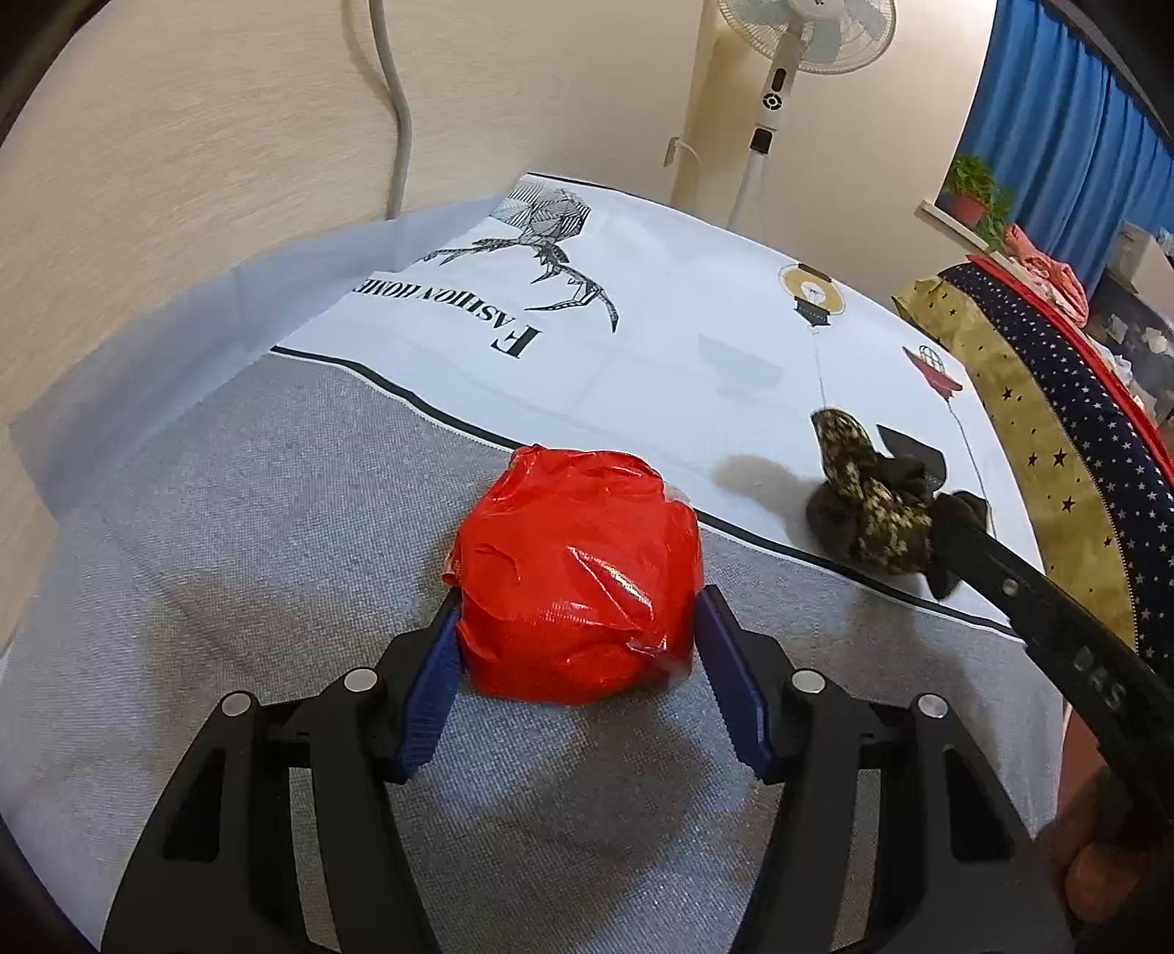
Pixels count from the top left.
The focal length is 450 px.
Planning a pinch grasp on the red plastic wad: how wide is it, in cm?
The estimated width of the red plastic wad is 6.9 cm.
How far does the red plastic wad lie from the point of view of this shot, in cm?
The depth of the red plastic wad is 10.3 cm.
